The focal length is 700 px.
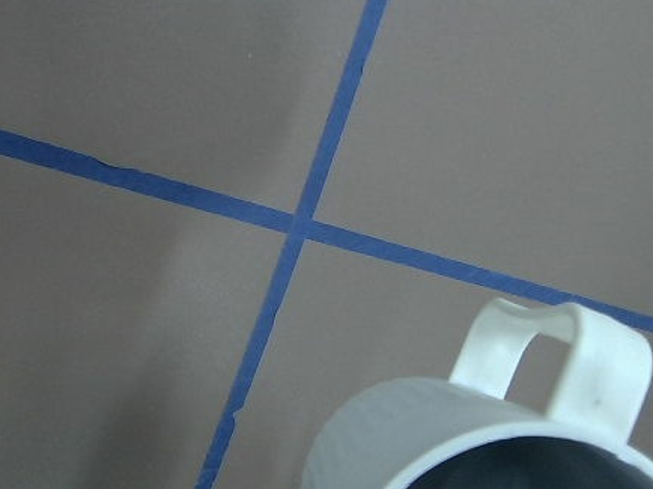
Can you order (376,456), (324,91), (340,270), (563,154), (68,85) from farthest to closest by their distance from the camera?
1. (563,154)
2. (340,270)
3. (324,91)
4. (68,85)
5. (376,456)

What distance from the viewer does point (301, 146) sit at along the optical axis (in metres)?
0.326

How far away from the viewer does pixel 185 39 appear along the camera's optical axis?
29.0cm

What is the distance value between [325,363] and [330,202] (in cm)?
8.7

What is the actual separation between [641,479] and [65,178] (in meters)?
0.233

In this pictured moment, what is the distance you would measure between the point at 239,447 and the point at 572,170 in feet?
0.765

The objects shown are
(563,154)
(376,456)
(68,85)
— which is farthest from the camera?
(563,154)

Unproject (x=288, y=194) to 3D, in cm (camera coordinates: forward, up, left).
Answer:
(33.1, 2.4, 1.8)

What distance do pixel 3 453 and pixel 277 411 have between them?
13.3cm

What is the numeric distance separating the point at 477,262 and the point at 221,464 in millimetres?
173

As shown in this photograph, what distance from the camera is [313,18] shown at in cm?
31.0

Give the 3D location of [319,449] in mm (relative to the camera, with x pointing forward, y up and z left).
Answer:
(193, -56, 2)

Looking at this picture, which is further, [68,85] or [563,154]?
[563,154]

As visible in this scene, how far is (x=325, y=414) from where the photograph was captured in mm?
378

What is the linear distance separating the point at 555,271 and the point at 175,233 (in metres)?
0.223

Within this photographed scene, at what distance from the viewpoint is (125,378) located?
0.326 m

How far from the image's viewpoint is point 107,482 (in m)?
0.338

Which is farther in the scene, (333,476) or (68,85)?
(68,85)

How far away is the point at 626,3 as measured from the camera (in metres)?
0.374

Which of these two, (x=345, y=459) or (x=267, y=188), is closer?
(x=345, y=459)

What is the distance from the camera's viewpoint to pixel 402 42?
0.330 metres

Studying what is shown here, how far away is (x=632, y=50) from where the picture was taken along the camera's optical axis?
385 millimetres

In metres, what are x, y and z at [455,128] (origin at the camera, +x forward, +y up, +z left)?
(0.356, 0.058, -0.064)
